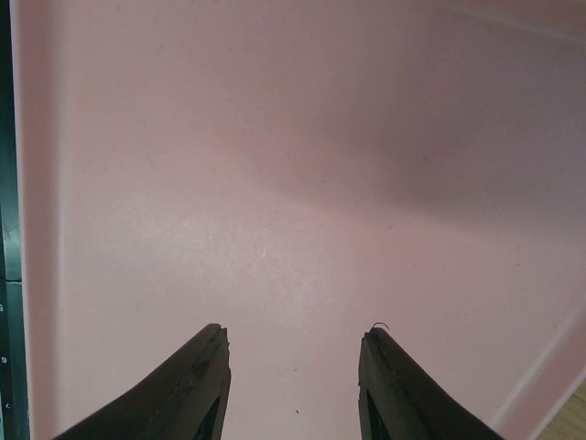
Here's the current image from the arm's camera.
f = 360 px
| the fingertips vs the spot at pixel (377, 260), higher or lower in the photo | Lower |
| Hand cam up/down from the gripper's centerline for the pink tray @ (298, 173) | Up |
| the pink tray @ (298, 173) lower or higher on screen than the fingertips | Higher |
